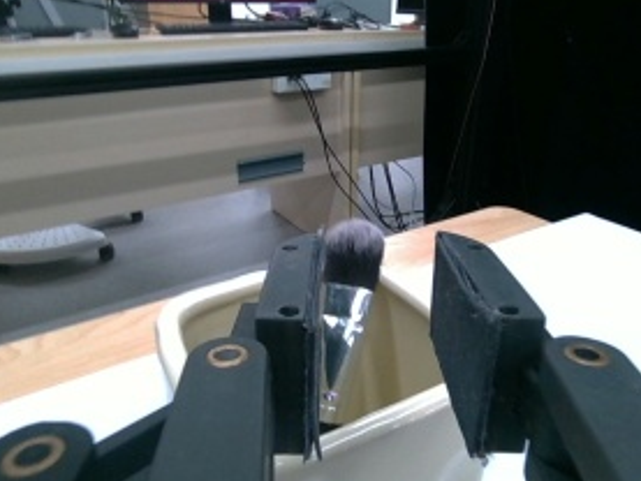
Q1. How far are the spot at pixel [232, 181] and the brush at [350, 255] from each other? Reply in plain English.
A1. Looks like 129 cm.

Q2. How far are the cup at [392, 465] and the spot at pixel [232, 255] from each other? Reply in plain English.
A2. Looks like 170 cm.

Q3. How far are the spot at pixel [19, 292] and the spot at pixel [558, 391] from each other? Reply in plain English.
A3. Looks like 181 cm.

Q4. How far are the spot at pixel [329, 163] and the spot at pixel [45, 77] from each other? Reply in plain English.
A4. Looks like 85 cm.

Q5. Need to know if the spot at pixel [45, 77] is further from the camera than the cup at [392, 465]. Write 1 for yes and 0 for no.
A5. 1

